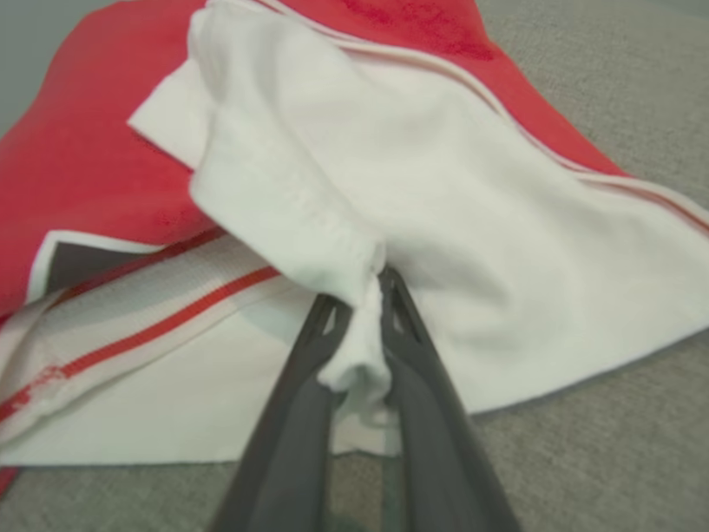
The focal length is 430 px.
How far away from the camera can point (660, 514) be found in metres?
0.087

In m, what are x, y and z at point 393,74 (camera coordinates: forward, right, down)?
(0.120, 0.011, -0.055)

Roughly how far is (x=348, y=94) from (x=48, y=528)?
124mm

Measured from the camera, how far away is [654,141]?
5.98 inches

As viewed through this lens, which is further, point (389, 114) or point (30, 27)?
point (30, 27)

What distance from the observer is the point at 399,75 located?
0.119 meters

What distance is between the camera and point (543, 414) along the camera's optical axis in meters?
0.099

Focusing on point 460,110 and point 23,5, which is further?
point 23,5

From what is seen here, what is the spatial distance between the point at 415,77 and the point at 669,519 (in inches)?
4.80

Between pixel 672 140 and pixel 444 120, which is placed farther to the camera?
pixel 672 140

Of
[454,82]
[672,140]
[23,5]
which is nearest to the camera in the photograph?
[454,82]

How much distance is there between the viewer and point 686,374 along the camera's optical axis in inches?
4.06

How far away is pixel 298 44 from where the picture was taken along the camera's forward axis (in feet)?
0.376

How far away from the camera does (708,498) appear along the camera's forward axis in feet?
0.289

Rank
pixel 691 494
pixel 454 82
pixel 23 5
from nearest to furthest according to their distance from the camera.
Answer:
pixel 691 494
pixel 454 82
pixel 23 5

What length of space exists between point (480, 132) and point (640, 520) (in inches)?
3.79

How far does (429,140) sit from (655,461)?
92mm

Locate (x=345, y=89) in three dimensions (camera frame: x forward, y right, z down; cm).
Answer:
(11.2, -0.2, -4.7)

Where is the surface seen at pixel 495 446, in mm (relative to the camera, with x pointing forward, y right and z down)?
(95, 32, 41)

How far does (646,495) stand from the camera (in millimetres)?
89

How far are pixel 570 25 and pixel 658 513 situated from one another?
0.698ft

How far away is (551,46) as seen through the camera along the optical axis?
19.1 cm

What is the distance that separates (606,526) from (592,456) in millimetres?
14
